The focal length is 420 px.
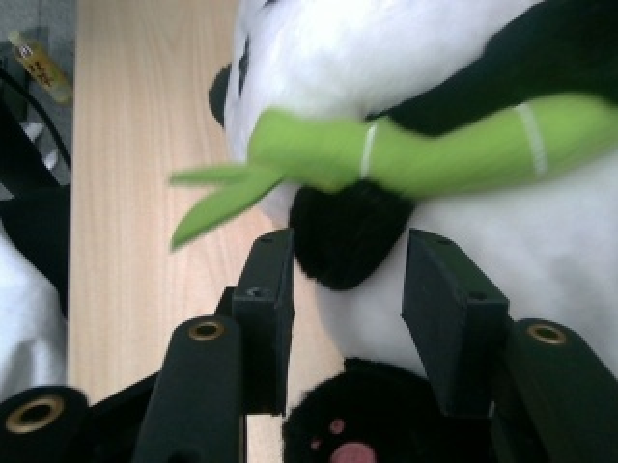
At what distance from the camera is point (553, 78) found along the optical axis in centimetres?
10.0

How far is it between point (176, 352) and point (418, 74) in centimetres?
10.1

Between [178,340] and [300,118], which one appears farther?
[300,118]

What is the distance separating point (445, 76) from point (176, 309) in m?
0.162

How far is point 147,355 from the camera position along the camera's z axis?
202mm

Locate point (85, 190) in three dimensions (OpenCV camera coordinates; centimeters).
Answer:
(-12.9, -2.4, 24.1)

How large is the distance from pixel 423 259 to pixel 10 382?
0.276 metres

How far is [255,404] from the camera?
78 millimetres

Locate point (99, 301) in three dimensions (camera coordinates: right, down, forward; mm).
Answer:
(-108, 36, 214)

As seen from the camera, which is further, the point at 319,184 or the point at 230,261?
the point at 230,261

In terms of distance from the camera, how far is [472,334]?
0.221 feet

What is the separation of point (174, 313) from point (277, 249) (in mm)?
135

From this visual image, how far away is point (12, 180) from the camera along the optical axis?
0.477 m

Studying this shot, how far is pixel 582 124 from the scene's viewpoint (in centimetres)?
9.8

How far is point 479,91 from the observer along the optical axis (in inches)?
4.26

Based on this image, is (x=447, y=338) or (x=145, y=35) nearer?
(x=447, y=338)

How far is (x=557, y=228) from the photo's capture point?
0.356ft
